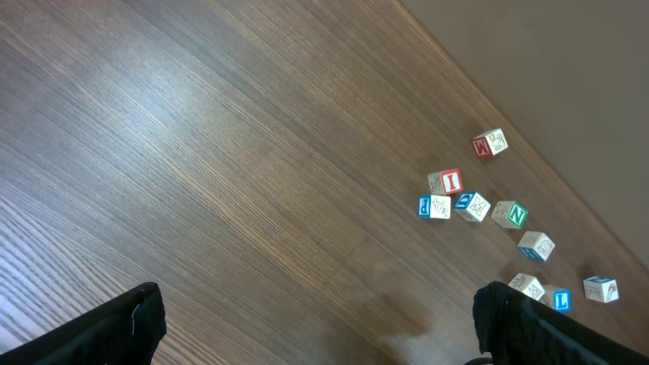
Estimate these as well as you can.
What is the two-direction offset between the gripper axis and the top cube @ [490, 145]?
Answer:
right 0.231 m, then down 0.083 m
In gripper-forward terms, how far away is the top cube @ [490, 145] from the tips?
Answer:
approx. 0.365 m
